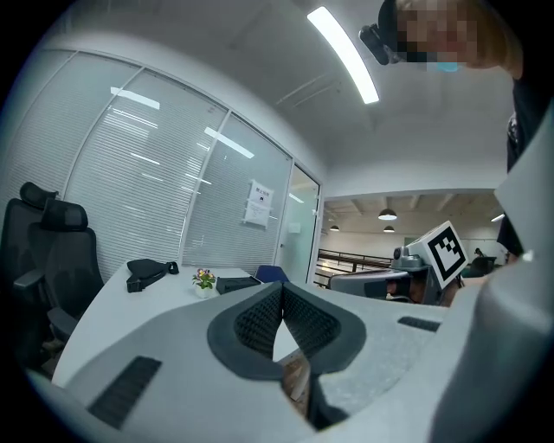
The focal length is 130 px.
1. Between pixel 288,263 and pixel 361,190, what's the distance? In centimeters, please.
It's about 176 cm.
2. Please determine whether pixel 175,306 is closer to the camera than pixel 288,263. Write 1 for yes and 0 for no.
1
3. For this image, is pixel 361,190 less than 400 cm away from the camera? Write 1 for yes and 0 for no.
1
